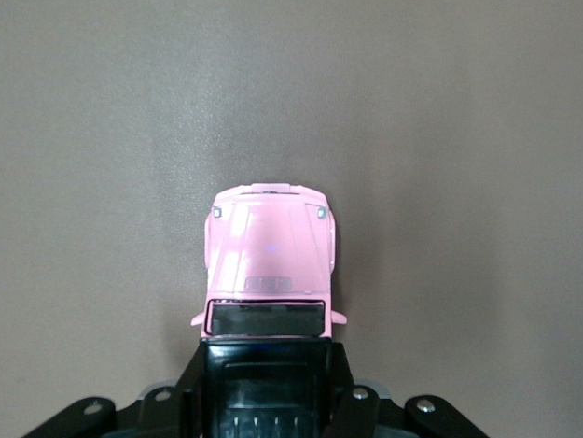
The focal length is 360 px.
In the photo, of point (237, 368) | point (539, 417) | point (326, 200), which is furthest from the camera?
point (539, 417)

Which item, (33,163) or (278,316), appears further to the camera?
(33,163)

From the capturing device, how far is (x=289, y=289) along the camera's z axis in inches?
5.06

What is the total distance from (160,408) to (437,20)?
0.182m

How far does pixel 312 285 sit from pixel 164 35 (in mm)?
122

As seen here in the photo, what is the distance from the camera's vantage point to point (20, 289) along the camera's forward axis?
161mm

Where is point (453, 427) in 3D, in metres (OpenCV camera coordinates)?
(0.044, 0.056, 0.096)

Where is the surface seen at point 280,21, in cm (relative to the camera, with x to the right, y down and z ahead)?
(-0.5, -8.5, 15.6)

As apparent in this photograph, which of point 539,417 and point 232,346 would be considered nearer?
point 232,346

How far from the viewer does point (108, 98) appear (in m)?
0.157

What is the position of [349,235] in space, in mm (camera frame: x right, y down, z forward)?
(26, 8, 161)

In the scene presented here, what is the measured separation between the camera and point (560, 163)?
0.527 ft

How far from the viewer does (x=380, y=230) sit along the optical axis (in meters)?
0.161

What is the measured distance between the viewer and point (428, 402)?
0.346ft

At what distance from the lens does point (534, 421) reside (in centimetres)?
16.7

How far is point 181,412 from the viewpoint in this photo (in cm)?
10.9

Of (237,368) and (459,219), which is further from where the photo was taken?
(459,219)

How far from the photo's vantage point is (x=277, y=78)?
6.18 inches

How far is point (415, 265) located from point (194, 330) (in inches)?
4.10

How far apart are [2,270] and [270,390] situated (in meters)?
0.134

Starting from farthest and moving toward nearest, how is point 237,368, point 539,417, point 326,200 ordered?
point 539,417, point 326,200, point 237,368

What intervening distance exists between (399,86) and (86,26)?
13.7 centimetres

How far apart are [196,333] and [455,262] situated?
12.2 centimetres
